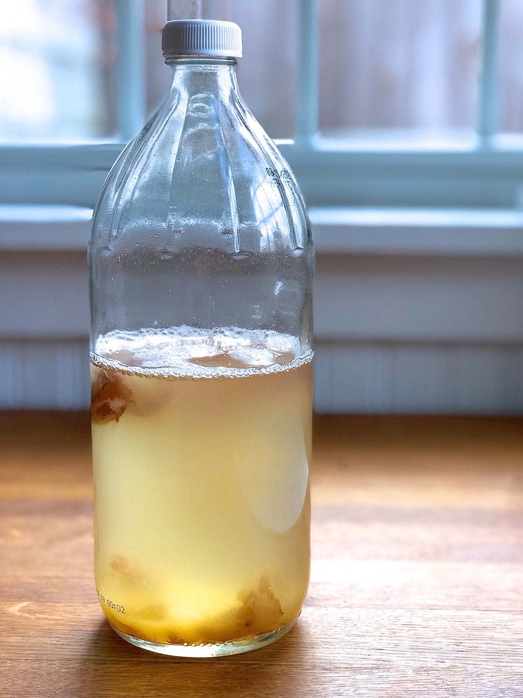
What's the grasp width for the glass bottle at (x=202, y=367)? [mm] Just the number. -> 91
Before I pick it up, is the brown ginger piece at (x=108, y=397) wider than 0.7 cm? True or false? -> True
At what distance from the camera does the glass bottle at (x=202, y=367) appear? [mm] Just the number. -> 506
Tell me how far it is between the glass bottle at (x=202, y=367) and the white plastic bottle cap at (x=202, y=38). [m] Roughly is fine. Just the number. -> 0.13
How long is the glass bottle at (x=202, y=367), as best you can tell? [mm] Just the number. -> 267
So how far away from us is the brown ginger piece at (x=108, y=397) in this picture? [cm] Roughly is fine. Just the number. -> 51
